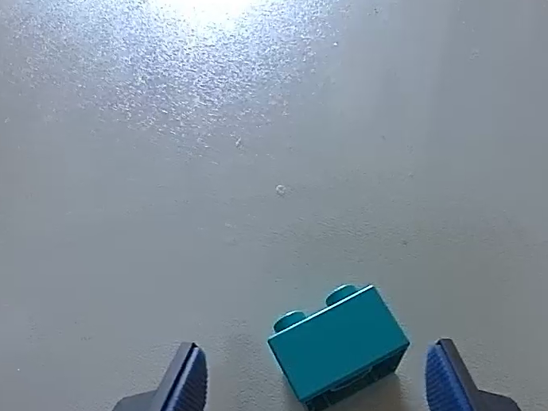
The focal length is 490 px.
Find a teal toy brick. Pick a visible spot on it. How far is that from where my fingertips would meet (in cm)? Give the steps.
Where the fingertips would meet: at (318, 367), depth ≈ 12.9 cm
Teal toy brick: at (328, 354), depth ≈ 11.8 cm
Forward = object depth - fingertip depth = 11.8 - 12.9 = -1.1 cm
Right of the fingertips ≈ 0.2 cm
Down from the fingertips ≈ -0.7 cm
Distance = sqrt(forward^2 + right^2 + down^2) = sqrt((-1.1)^2 + 0.2^2 + (-0.7)^2) = 1.3 cm
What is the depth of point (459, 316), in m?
0.153
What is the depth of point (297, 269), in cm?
16.3
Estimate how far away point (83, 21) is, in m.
0.242
